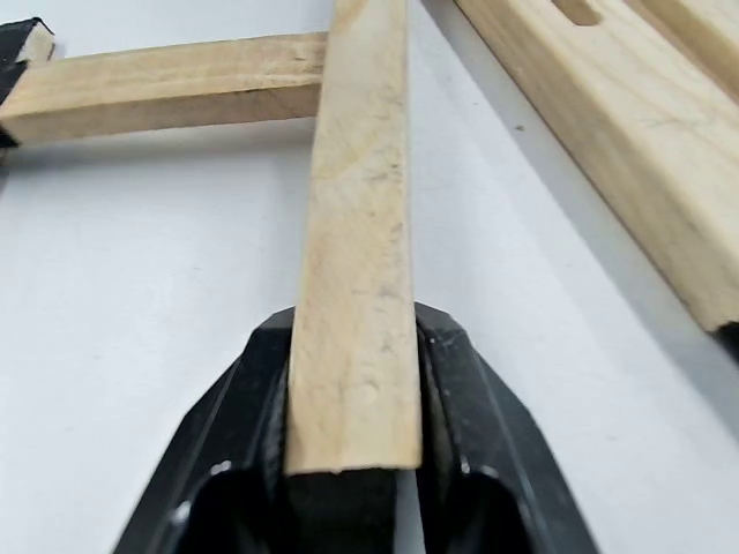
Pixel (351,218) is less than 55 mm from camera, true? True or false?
False
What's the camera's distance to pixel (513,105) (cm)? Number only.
13.2
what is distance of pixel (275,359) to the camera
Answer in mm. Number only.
62
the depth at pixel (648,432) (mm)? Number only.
85
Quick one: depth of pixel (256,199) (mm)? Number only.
120
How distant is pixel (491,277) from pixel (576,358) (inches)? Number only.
1.2
